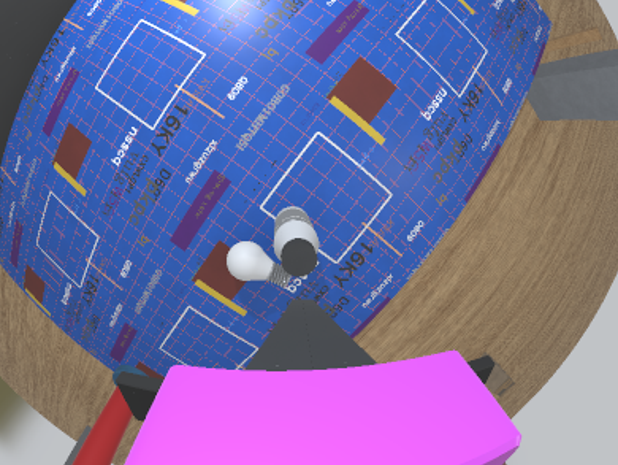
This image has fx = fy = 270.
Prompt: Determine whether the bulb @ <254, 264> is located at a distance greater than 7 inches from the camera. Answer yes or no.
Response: Yes

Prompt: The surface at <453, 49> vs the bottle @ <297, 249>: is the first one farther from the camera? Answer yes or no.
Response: Yes

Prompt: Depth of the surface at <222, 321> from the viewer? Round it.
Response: Approximately 36 centimeters

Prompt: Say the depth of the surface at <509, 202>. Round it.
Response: Approximately 141 centimeters

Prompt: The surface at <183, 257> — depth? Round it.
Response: Approximately 33 centimeters

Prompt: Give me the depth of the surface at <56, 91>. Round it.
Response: Approximately 23 centimeters

